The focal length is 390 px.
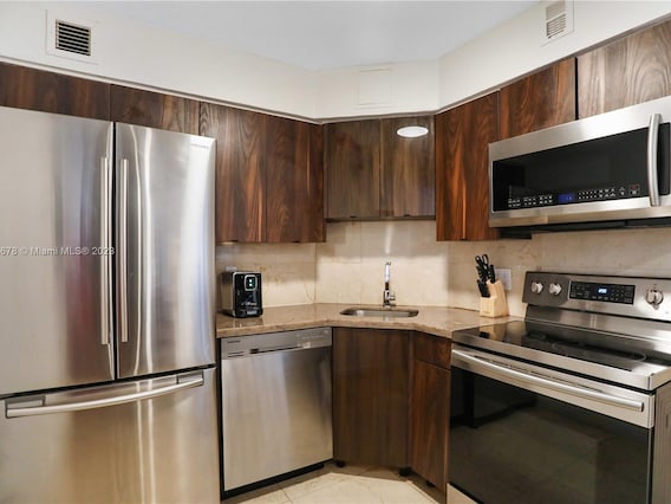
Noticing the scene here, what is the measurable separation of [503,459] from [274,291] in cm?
168

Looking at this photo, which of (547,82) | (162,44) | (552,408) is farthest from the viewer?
(162,44)

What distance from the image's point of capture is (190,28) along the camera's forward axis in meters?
2.08

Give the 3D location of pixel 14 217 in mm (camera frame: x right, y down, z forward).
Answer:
(-1144, -124, 1403)

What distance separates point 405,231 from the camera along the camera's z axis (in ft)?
8.91

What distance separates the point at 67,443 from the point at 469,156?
2.25 metres

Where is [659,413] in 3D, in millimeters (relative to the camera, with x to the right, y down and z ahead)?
(966, 480, 1141)

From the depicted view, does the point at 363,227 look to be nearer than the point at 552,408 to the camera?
No

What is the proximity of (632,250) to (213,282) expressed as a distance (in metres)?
1.86

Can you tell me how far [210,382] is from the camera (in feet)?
5.79

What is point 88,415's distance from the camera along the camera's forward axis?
151cm

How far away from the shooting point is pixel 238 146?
2271 millimetres

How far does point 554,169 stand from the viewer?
5.40ft

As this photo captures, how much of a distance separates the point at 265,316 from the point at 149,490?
969 millimetres

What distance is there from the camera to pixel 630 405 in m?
1.14

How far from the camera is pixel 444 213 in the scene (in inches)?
89.9

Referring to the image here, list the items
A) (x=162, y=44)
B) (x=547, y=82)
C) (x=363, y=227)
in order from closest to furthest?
(x=547, y=82) < (x=162, y=44) < (x=363, y=227)

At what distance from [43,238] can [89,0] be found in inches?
47.4

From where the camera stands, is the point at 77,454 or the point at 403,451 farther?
the point at 403,451

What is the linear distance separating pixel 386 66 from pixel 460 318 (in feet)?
5.22

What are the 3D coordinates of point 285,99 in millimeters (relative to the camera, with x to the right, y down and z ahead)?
(-313, -949, 2431)

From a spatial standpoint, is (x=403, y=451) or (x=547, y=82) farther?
(x=403, y=451)

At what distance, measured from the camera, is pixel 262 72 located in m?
2.36
